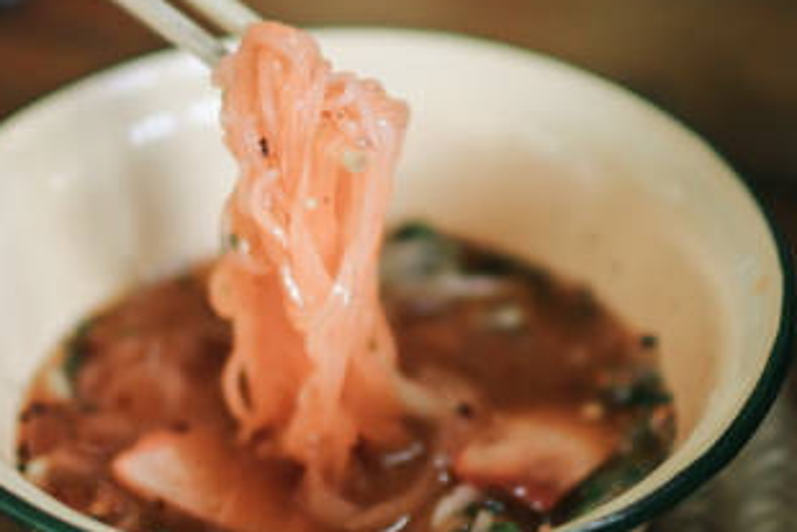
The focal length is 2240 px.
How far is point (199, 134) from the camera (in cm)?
48.3
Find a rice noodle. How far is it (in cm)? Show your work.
Position in the image: (309, 253)
Endpoints: (289, 26), (320, 494)
Size in the image = √((320 - 289)² + (494 - 26)²) = 469 px
True size ≈ 9.1 cm
Distance from the camera = focal length × true size / size in the image = 2240 × 9.1 / 469 = 43.5 cm
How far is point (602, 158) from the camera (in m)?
0.465
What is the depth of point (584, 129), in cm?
46.9
